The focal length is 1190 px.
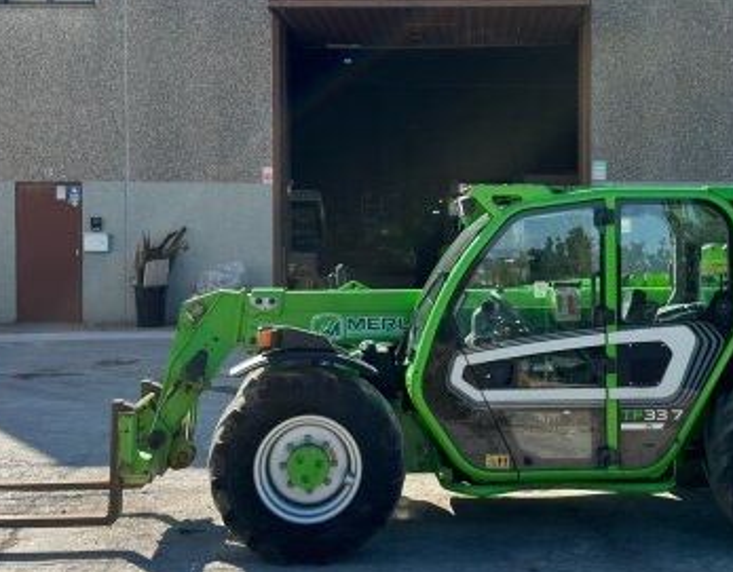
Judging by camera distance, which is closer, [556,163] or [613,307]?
[613,307]

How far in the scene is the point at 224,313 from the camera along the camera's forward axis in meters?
6.91

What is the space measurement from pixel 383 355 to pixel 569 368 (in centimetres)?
107

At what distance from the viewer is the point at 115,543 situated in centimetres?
662

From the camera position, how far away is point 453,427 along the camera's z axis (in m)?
6.23

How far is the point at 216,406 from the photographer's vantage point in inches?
441

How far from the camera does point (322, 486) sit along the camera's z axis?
6.14m

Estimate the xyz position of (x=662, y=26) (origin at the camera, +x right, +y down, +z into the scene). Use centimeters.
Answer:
(457, -402, 1791)

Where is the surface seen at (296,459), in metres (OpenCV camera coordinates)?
(-0.35, 0.88, 6.14)

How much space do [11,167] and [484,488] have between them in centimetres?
1434

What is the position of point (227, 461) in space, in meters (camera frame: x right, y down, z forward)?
(-0.69, 0.88, 6.09)

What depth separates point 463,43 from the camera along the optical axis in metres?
21.5

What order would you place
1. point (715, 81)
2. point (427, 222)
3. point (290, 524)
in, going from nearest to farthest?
point (290, 524) → point (715, 81) → point (427, 222)

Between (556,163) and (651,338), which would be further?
(556,163)

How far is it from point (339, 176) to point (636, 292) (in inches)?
1089

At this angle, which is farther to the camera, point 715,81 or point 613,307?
point 715,81

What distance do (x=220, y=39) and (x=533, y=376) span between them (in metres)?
13.5

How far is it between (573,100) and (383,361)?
25558 mm

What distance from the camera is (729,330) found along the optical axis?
6226mm

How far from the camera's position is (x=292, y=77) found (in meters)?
26.2

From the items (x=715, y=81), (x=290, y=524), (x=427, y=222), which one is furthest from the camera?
(x=427, y=222)

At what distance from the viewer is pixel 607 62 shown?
18036 millimetres

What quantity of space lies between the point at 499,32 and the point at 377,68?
27.4 ft
